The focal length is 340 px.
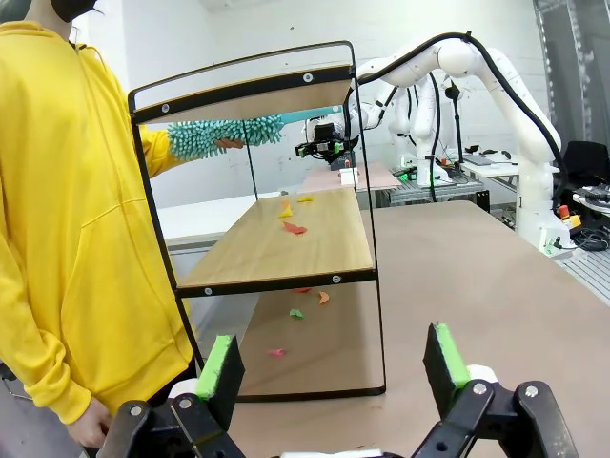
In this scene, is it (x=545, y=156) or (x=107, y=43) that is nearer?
(x=545, y=156)

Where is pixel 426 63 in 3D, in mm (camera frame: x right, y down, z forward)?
(329, -527, 860)

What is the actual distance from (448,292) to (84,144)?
1.984 ft

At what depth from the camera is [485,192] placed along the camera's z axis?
75.40 inches

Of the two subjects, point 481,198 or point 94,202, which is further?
point 481,198

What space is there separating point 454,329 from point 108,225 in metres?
0.510

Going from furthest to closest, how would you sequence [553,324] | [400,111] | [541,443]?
[400,111]
[553,324]
[541,443]

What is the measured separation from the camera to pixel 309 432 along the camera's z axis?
328mm

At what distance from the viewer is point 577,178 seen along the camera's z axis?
2.230m

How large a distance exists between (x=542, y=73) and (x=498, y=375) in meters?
4.189

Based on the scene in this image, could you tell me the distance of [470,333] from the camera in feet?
1.420

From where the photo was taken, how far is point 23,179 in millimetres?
301

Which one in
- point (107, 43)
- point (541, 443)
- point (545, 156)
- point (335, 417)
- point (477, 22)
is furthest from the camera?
point (477, 22)

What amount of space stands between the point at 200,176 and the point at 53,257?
234.8 cm

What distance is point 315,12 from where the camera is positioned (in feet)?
9.743

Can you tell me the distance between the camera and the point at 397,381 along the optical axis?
0.380 metres

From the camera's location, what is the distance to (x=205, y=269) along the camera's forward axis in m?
0.373

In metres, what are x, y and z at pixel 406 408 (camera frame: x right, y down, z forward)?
(0.102, 0.176, 0.336)

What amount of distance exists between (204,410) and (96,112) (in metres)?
0.505

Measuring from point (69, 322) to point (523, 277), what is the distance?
0.727 metres

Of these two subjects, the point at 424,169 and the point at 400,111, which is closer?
the point at 424,169

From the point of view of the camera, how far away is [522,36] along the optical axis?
9.377 feet

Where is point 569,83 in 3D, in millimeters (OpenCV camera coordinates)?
(2712, -1719, 2611)
